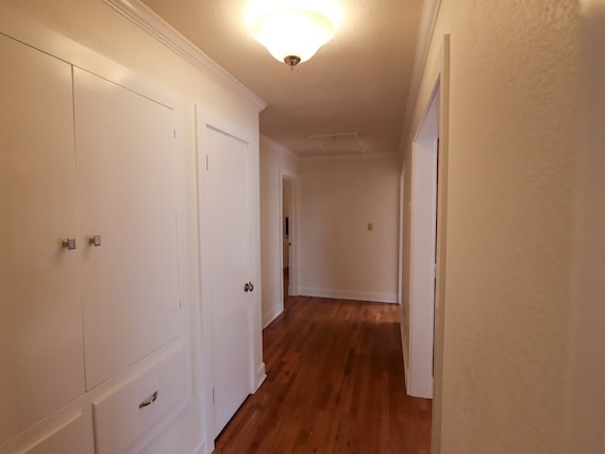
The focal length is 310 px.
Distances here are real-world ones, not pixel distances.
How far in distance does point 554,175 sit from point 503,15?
1.24 ft

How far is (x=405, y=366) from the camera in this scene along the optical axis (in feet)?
9.30

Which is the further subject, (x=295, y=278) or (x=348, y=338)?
(x=295, y=278)

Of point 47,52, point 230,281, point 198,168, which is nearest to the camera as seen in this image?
point 47,52

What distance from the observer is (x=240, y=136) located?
226 centimetres

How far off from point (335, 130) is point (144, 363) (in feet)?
9.59

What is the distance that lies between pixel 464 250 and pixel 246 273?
1.77 m

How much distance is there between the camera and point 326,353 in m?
3.23

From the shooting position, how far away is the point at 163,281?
4.86ft

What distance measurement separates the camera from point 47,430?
38.0 inches

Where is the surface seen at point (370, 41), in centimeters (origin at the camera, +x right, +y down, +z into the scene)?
(36, -98, 165)

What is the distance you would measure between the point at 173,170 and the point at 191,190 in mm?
185

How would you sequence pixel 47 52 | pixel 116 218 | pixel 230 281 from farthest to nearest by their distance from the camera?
1. pixel 230 281
2. pixel 116 218
3. pixel 47 52

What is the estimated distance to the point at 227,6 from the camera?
1337 millimetres

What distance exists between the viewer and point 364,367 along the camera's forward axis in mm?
2946

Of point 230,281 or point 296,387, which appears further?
point 296,387

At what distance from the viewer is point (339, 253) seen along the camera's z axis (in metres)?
5.22

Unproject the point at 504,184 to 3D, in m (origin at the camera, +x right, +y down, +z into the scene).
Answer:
(0.38, -0.08, 0.60)

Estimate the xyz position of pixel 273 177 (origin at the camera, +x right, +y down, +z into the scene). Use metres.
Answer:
(-0.40, -0.68, 4.22)

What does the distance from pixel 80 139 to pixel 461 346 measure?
1.41m

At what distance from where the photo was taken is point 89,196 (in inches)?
43.4

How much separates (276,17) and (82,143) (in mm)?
917

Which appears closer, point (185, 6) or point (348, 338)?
point (185, 6)
